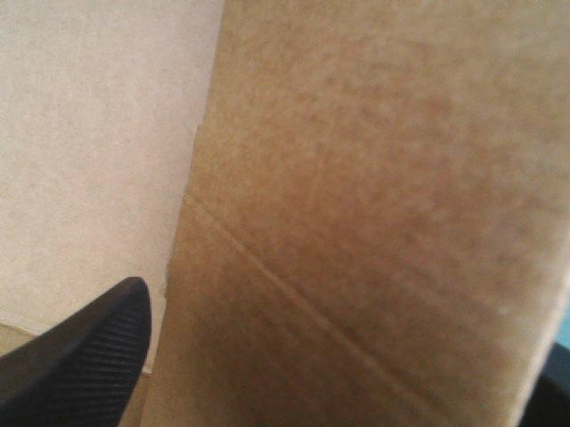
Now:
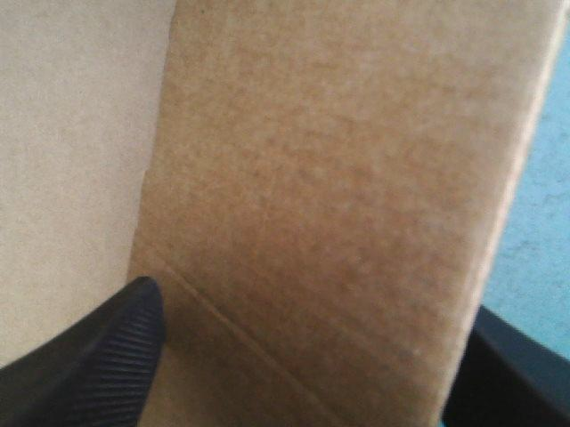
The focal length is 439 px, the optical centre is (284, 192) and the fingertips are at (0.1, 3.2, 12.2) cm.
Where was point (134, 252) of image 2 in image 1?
[183, 210]
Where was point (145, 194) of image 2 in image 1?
[197, 149]
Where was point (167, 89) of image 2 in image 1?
[224, 37]
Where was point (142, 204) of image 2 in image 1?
[193, 159]
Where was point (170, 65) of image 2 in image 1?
[228, 11]
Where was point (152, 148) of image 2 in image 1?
[206, 100]
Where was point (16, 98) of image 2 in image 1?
[50, 51]
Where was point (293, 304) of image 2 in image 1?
[350, 259]
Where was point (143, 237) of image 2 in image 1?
[193, 193]
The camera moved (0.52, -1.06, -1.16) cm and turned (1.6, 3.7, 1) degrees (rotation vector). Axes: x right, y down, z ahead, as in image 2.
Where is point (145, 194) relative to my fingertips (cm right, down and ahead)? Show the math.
In image 1: (197, 149)
Lens distortion: small
Without the rotation = (197, 149) rotated by (-1.6, -3.7, -1) degrees = (167, 163)
Shift in y = 163 − 194 = -31 px
Pixels from centre = 163 − 192 = -29 px
Depth = (focal length × move down − pixels from centre × move ahead) / shift = (439 × (-1.06) − (-29) × (-1.16)) / (-31) = (-465.34 − 33.64) / (-31) = -498.98 / (-31) = 16.1 cm
Right of the camera = (x − centre x) × depth / focal length = (145 − 284) × 16.1 / 439 = -5.1 cm
Down from the camera = (y − centre y) × depth / focal length = (194 − 192) × 16.1 / 439 = 0.1 cm
Offset = (right, down, depth) − fingertips = (-5.1, 0.1, 16.1) − (0.1, 3.2, 12.2) = (-5.2, -3.1, 3.9) cm
Would the fingertips close on that exact spot? no
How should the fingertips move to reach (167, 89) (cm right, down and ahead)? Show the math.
In image 1: (224, 37)
Lens distortion: small
Without the rotation = (224, 37) rotated by (-1.6, -3.7, -1) degrees = (193, 50)
Shift in y = 50 − 89 = -39 px
Pixels from centre = 50 − 192 = -142 px
Depth = (focal length × move down − pixels from centre × move ahead) / shift = (439 × (-1.06) − (-142) × (-1.16)) / (-39) = (-465.34 − 164.72) / (-39) = -630.06 / (-39) = 16.2 cm
Right of the camera = (x − centre x) × depth / focal length = (167 − 284) × 16.2 / 439 = -4.3 cm
Down from the camera = (y − centre y) × depth / focal length = (89 − 192) × 16.2 / 439 = -3.8 cm
Offset = (right, down, depth) − fingertips = (-4.3, -3.8, 16.2) − (0.1, 3.2, 12.2) = (-4.4, -7.0, 4.0) cm
Would the fingertips close on that exact spot? no
